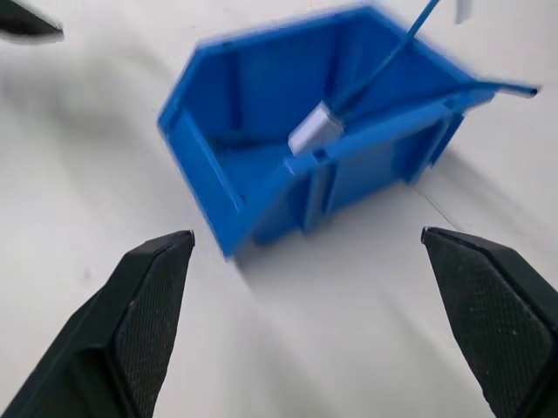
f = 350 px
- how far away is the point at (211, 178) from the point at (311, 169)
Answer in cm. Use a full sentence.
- The Euclidean distance from the point at (311, 169) to the point at (211, 178) measures 6.6 cm.
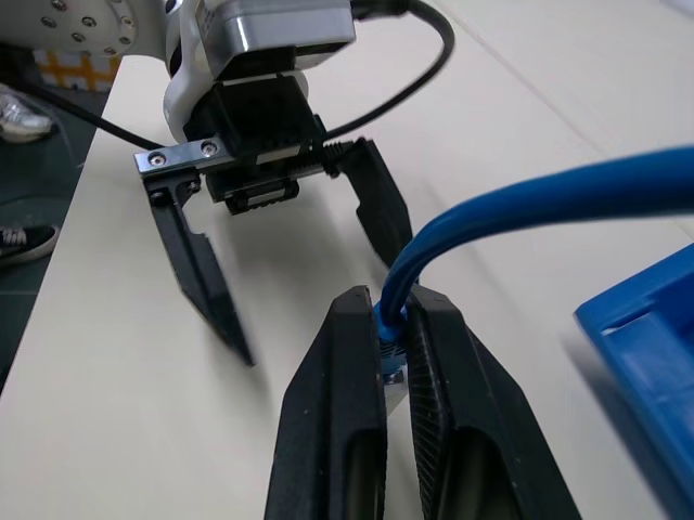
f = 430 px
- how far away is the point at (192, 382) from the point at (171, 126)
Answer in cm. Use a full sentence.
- The Euclidean distance from the point at (171, 126) to the point at (192, 382) measures 11.1 cm.
